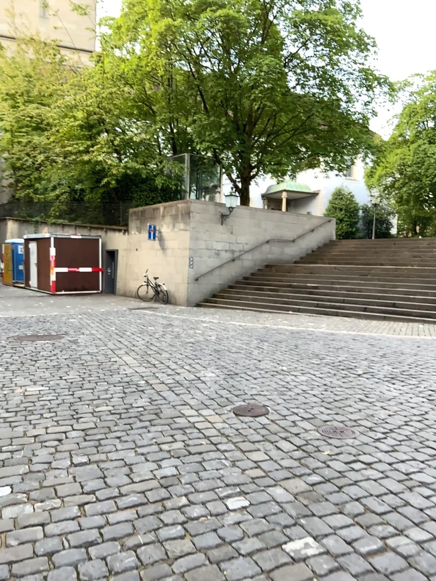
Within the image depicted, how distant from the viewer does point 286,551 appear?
2.12m

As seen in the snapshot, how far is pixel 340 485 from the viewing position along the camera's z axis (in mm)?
2748

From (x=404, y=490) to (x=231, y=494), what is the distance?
962 millimetres

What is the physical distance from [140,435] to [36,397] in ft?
4.78

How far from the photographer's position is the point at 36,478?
2805 mm

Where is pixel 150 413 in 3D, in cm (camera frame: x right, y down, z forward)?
(-57, 103, 405)

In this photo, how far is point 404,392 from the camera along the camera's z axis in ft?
15.4

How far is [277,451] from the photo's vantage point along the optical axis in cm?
325

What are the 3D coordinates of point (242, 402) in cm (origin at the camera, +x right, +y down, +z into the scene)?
(22, 103, 442)

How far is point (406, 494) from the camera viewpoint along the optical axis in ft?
8.68

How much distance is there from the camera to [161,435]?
11.6 ft

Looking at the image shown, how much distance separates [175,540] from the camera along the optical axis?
2.20m

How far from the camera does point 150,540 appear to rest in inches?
86.6

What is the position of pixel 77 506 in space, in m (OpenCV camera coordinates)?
(-0.73, 1.12, 2.50)
